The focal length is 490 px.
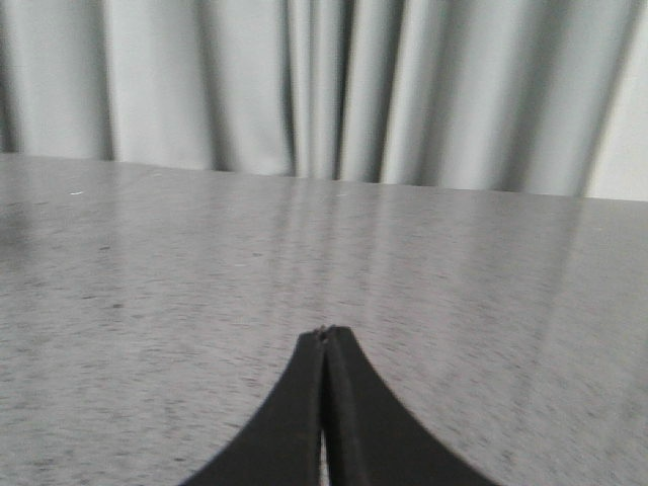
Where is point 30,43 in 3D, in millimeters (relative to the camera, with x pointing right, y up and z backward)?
(-358, 228, -602)

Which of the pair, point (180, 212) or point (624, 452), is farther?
point (180, 212)

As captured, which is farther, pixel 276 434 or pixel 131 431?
pixel 131 431

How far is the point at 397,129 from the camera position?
0.657 meters

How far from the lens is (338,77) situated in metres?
0.648

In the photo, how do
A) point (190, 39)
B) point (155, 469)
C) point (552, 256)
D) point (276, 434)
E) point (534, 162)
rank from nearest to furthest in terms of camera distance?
1. point (276, 434)
2. point (155, 469)
3. point (552, 256)
4. point (190, 39)
5. point (534, 162)

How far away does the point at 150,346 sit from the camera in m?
0.288

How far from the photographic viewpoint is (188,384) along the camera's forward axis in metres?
0.260

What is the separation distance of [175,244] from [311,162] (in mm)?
294

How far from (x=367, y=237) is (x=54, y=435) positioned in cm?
30.7

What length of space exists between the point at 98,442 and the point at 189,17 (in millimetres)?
534

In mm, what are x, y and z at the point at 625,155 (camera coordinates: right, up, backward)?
(394, 102, -664)

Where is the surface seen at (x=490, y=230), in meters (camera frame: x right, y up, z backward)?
(0.168, 0.002, -0.514)

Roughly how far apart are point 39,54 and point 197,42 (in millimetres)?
189

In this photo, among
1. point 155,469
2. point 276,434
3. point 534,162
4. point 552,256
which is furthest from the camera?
point 534,162

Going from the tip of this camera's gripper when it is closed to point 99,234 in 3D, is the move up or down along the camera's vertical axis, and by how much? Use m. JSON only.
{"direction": "up", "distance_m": 0.030}

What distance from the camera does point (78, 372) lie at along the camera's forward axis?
10.36 inches

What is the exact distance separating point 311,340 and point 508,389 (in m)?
0.206

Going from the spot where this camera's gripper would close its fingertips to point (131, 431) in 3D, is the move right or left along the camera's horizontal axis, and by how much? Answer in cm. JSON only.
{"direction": "left", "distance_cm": 9.0}

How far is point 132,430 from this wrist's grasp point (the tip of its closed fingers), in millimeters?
155

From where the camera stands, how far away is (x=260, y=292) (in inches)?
14.08

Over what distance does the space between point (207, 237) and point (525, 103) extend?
46.1 centimetres

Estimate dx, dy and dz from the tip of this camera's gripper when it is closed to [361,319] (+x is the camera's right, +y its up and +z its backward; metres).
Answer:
(0.022, -0.026, -0.213)

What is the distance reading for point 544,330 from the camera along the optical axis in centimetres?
33.3

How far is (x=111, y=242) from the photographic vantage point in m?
0.423

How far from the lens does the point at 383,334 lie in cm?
31.5
